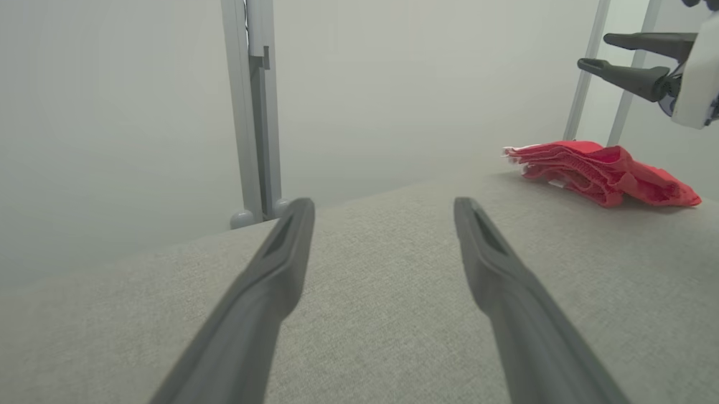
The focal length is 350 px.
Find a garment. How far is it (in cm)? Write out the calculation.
Position in the image: (602, 174)
Endpoints: (528, 145), (692, 206)
Apparent span = sqrt((692 - 528)**2 + (206 - 145)**2) = 175 px
Physical span ~ 19.1 cm
Distance from the camera = focal length * physical span / apparent span = 350 * 19.1 / 175 = 38.2 cm
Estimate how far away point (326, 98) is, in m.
0.62
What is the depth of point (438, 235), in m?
0.30
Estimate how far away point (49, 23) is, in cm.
37.9
